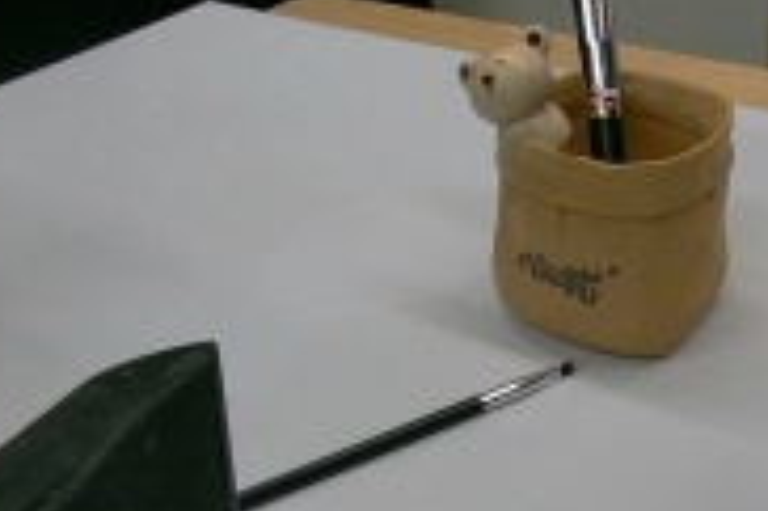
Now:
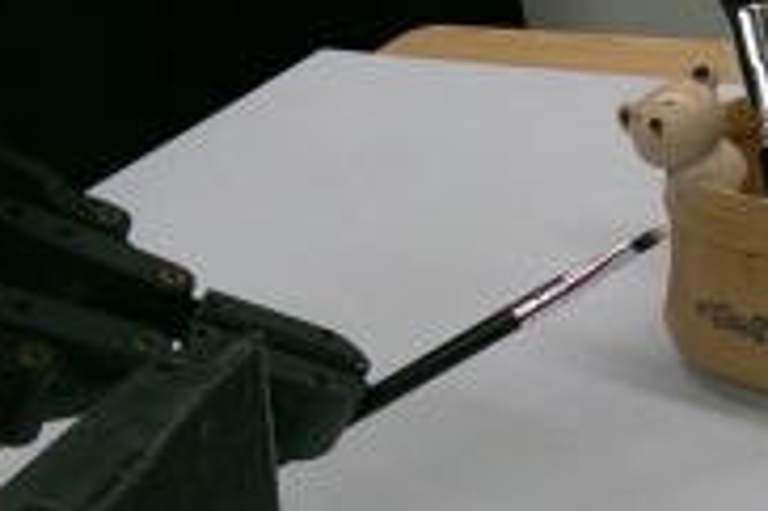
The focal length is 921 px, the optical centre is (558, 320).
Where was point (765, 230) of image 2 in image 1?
[578, 186]
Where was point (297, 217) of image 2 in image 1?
[158, 155]
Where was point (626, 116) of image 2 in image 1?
[465, 71]
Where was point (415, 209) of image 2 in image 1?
[277, 158]
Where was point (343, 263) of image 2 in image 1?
[198, 202]
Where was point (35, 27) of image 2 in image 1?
out of view
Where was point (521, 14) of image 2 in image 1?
out of view
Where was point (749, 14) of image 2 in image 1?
out of view
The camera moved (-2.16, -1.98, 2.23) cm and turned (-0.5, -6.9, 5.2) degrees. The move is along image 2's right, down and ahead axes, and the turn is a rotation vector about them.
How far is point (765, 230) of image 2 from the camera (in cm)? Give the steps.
Match in image 1: (578, 186)
Lens distortion: small
Without the rotation = (578, 186) rotated by (0.5, 6.9, -5.2) degrees = (677, 170)
Parallax in x = 677 − 765 = -88 px
Pixels from centre = 677 − 558 = 119 px
Depth = (focal length × move right − pixels from centre × move ahead) / parallax = (921 × (-2.16) − 119 × 2.23) / (-88) = (-1989.36 − 265.37) / (-88) = -2254.73 / (-88) = 25.6 cm
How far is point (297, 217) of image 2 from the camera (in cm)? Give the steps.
Match in image 1: (158, 155)
Lens distortion: small
Without the rotation = (158, 155) rotated by (0.5, 6.9, -5.2) degrees = (270, 185)
Parallax in y = 185 − 217 = -32 px
Pixels from centre = 185 − 320 = -135 px
Depth = (focal length × move down − pixels from centre × move ahead) / parallax = (921 × (-1.98) − (-135) × 2.23) / (-32) = (-1823.58 − (-301.05)) / (-32) = -1522.53 / (-32) = 47.6 cm
